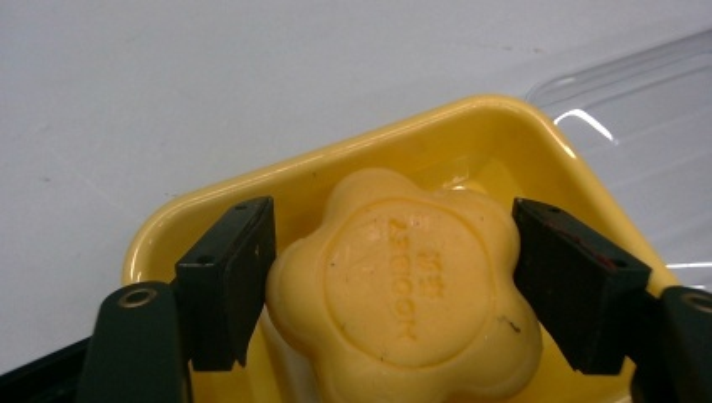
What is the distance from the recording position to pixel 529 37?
0.282 meters

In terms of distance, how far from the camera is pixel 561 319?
83 millimetres

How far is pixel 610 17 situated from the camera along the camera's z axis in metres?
0.285

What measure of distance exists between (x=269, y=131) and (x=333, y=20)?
0.372ft

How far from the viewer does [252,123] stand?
0.249m

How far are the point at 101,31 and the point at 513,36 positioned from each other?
319mm

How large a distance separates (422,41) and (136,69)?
0.215 m

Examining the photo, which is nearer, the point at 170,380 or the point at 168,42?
the point at 170,380

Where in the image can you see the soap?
(403, 284)

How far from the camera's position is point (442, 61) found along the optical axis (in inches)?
10.85

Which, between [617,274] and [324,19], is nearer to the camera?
[617,274]

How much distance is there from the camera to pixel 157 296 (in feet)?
0.219

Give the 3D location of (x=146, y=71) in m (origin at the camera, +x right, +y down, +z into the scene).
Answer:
(-0.153, -0.095, 0.265)

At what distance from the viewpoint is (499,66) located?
27.3cm

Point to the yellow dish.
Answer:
(469, 133)

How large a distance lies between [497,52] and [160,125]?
0.825 ft

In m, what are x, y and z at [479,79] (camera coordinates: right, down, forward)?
(0.091, -0.090, 0.268)

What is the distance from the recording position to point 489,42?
282 mm

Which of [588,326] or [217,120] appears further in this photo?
[217,120]
